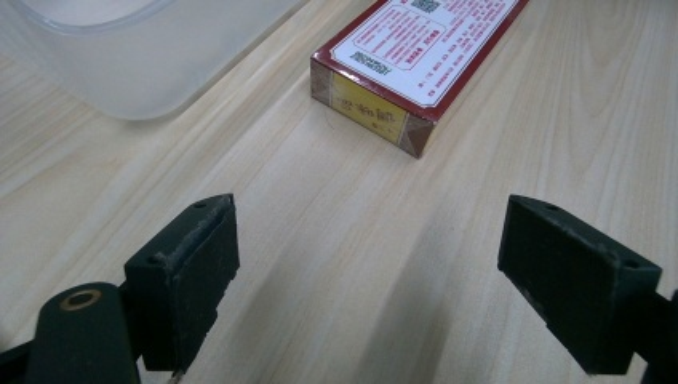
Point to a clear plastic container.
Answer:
[136,55]

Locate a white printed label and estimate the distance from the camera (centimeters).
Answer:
(416, 55), 14.7 centimeters

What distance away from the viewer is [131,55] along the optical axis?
0.358 feet

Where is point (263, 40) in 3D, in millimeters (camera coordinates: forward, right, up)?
(178, -39, 78)

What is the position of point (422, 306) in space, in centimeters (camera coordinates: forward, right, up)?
(12.1, 2.9, -4.0)

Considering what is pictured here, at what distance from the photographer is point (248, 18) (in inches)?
6.10

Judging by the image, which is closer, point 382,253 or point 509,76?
point 382,253

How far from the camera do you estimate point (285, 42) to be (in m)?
0.180

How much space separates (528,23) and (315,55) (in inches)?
5.63

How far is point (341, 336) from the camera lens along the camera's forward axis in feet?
0.374

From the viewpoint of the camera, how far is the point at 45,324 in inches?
2.12

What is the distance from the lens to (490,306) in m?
0.122

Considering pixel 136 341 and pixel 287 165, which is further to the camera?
pixel 287 165

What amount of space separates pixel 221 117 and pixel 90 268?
0.076 meters

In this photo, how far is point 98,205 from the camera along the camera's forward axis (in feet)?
0.425

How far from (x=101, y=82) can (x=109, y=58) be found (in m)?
0.016

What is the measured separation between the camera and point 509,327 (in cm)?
11.9

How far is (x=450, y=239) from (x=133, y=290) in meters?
0.107

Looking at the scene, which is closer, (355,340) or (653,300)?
(653,300)
